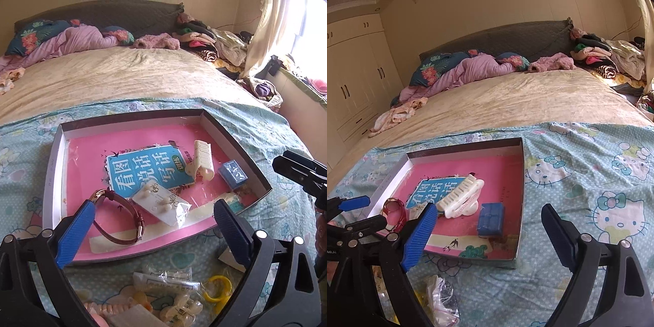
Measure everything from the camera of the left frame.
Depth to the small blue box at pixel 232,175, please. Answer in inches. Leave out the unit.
8.6

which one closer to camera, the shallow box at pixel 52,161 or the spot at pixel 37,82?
shallow box at pixel 52,161

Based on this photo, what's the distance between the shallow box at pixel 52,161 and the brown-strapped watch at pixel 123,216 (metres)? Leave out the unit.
0.126

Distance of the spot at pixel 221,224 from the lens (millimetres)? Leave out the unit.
99

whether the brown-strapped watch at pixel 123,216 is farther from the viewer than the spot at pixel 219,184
No

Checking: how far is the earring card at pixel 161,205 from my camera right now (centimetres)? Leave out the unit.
18.3

